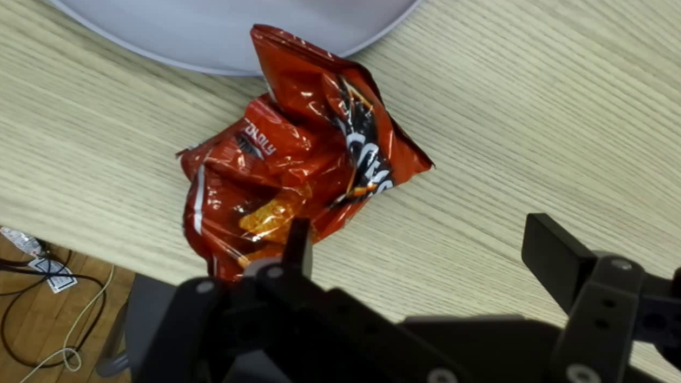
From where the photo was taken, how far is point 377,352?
0.253 ft

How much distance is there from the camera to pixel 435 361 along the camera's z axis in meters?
0.07

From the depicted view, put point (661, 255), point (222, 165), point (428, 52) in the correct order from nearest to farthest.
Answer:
point (222, 165), point (428, 52), point (661, 255)

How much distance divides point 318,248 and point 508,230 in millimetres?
133

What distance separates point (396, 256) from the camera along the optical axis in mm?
261

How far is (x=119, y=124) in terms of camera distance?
0.22m

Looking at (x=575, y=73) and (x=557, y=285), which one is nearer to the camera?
(x=557, y=285)

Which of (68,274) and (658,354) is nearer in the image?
(658,354)

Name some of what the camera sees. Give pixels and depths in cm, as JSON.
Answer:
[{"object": "red bag", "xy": [318, 142], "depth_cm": 18.1}, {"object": "plate", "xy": [199, 29], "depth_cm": 21.1}, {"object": "table", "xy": [508, 104], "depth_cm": 26.2}]

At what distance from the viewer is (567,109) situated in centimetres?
27.1

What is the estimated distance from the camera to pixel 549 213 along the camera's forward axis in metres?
0.28

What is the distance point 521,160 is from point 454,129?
54mm

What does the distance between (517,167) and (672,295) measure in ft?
0.56

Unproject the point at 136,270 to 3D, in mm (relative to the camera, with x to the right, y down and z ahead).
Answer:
(-120, 46, 235)

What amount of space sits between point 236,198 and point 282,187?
0.068 ft

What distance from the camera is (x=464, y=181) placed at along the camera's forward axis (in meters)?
0.26

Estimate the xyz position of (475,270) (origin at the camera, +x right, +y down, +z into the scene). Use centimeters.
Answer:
(9.4, 5.5, 27.4)

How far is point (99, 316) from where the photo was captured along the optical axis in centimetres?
97.3
